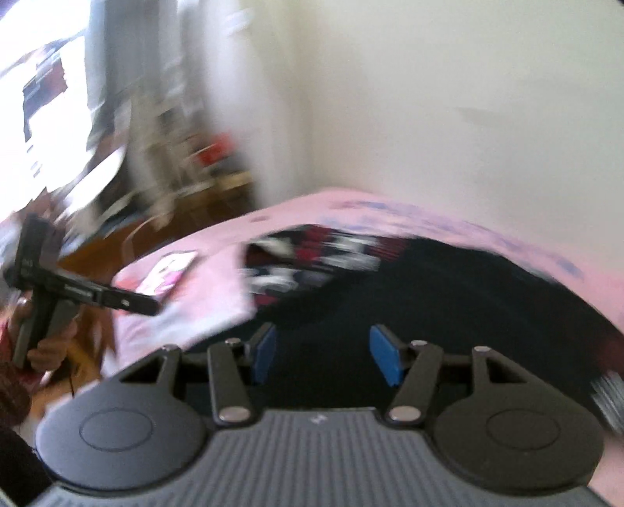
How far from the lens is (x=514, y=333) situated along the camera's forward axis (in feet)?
0.843

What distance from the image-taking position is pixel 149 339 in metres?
0.330

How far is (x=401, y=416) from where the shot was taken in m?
0.054

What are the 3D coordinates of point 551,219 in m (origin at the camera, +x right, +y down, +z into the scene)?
(0.337, -0.061, 0.321)

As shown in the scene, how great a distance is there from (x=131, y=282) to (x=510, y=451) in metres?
0.565

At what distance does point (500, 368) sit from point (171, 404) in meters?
0.090

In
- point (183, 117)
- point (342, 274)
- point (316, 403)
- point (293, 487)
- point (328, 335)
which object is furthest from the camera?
point (183, 117)

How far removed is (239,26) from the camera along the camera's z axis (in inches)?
24.07

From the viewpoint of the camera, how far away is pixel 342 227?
0.555 meters

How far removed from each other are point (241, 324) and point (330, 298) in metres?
0.114

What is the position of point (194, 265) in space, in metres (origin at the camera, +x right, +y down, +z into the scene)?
(-0.228, 0.007, 0.487)

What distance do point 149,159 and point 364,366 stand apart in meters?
0.823

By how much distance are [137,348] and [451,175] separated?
1.805 ft

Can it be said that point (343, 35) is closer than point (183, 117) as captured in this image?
Yes

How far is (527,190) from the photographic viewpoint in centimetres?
33.8

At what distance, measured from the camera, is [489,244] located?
0.426 meters

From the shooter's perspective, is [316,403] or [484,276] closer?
[316,403]

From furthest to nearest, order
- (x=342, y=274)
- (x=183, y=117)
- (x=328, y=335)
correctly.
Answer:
(x=183, y=117) → (x=342, y=274) → (x=328, y=335)

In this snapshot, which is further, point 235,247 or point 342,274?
point 235,247

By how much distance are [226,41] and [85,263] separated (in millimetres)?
764

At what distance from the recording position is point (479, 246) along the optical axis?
43.1 centimetres

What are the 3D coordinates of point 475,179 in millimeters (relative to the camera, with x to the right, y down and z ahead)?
(251, -133, 406)

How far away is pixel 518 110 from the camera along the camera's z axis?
0.292 metres
